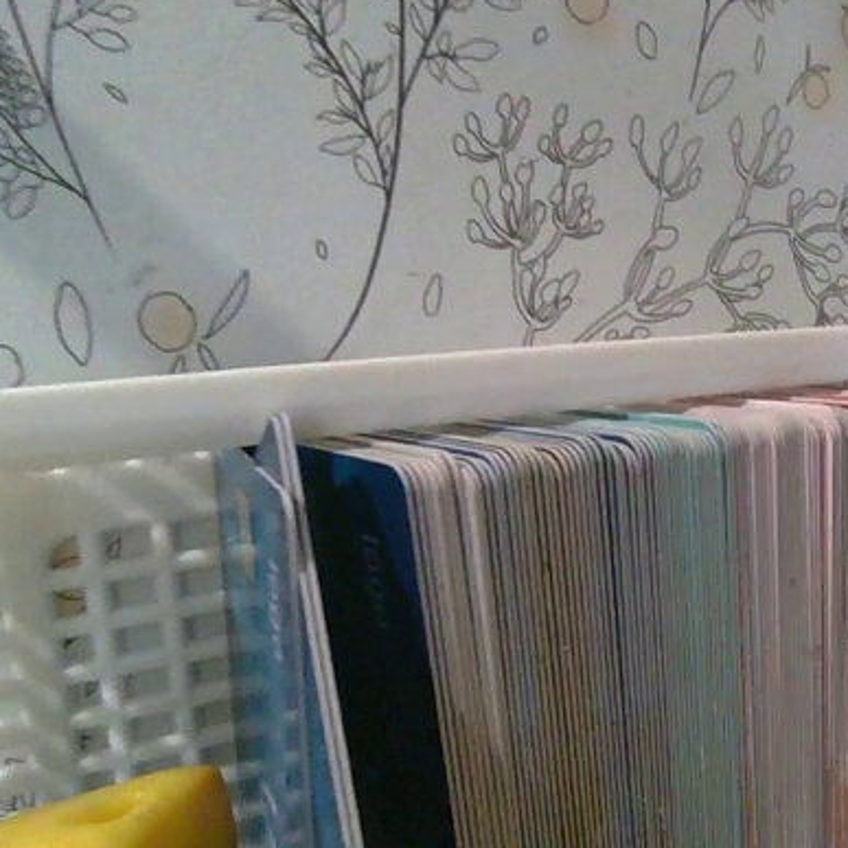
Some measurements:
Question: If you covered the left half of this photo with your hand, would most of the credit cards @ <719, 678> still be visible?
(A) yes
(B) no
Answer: A

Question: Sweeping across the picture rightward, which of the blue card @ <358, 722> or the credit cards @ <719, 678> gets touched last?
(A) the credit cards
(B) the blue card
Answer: A

